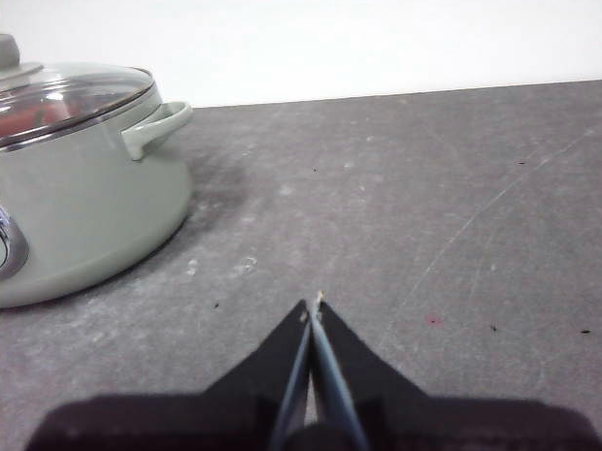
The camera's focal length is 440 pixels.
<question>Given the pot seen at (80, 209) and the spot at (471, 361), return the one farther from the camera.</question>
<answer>The pot seen at (80, 209).</answer>
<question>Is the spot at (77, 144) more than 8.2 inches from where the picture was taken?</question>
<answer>Yes.</answer>
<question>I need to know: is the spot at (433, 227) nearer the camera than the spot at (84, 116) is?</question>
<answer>No.</answer>
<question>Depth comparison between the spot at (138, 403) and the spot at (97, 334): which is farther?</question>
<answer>The spot at (97, 334).</answer>
